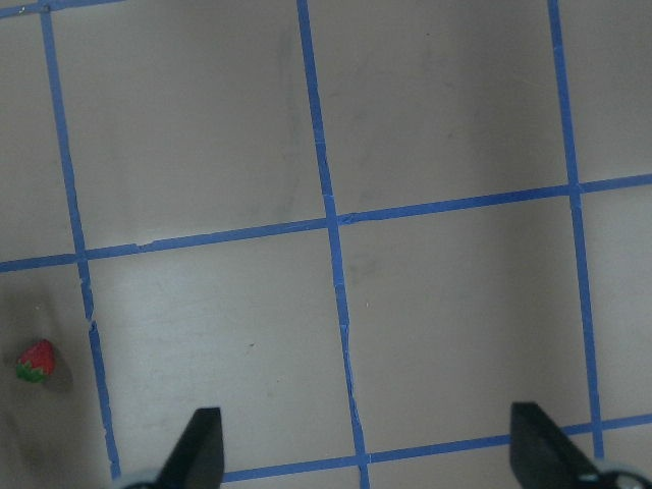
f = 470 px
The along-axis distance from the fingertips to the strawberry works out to 26.2 centimetres.
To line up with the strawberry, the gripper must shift left.
